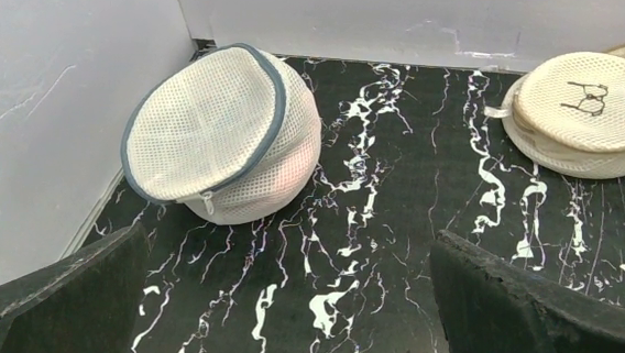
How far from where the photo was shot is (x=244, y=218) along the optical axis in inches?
17.59

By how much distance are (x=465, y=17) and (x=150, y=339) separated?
500mm

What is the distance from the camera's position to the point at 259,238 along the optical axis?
46.2cm

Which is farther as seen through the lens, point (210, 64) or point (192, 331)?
point (210, 64)

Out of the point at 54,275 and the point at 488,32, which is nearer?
the point at 54,275

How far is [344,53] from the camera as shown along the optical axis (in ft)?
2.10

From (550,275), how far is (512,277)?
0.36 metres

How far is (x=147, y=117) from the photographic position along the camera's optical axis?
1.468ft

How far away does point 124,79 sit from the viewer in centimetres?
56.7

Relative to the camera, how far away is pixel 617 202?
45.6 centimetres

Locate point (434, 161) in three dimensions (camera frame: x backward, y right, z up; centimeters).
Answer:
(-50.8, 12.8, 1.6)

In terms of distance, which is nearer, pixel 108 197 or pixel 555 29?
pixel 108 197

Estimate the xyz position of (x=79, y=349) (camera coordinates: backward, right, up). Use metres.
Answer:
(-0.101, -0.051, -0.038)

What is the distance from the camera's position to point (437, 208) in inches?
18.42

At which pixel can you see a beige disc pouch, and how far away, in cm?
[600, 107], 48.4 cm

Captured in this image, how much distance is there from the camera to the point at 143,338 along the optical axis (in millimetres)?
404

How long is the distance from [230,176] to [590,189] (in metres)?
0.35

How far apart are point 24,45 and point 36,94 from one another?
45 millimetres

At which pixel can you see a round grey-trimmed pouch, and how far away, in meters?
(220, 134), 0.415 meters
